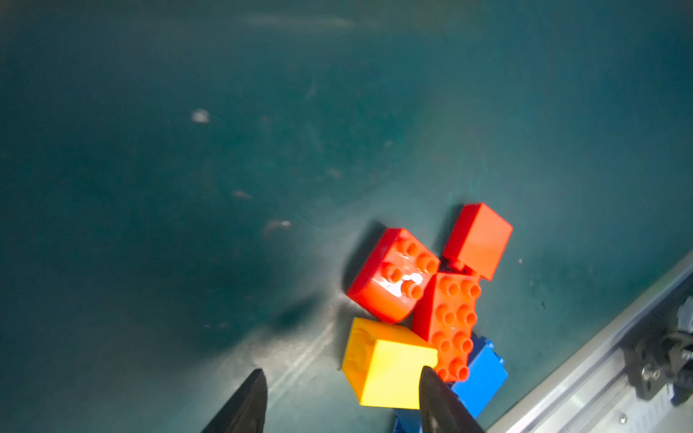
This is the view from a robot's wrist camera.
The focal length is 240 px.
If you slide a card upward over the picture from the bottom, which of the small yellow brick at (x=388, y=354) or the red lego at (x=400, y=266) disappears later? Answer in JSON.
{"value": "the red lego"}
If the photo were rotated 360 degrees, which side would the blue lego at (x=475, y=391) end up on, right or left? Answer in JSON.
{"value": "right"}
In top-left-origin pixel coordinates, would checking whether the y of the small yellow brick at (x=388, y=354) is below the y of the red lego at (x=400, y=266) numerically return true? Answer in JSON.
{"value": "no"}
